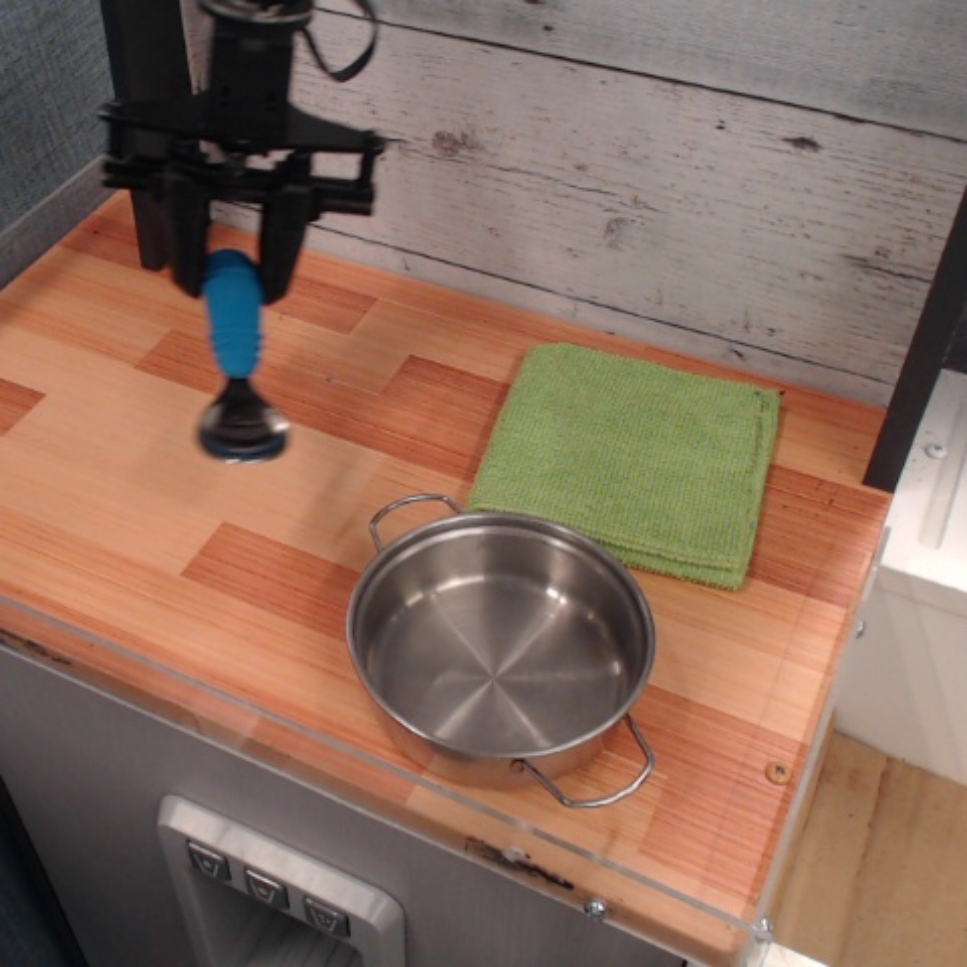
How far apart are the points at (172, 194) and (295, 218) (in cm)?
4.5
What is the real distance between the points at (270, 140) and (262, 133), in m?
0.004
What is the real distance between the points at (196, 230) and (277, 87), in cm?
6.1
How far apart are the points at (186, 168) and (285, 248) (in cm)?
4.6
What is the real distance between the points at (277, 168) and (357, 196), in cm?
3.2
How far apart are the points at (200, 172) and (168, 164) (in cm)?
1.3
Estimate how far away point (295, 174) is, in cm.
45.0
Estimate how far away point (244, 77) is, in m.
0.421
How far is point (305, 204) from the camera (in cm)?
44.9
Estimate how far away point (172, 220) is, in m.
0.448
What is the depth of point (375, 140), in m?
0.450
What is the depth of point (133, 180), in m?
0.446
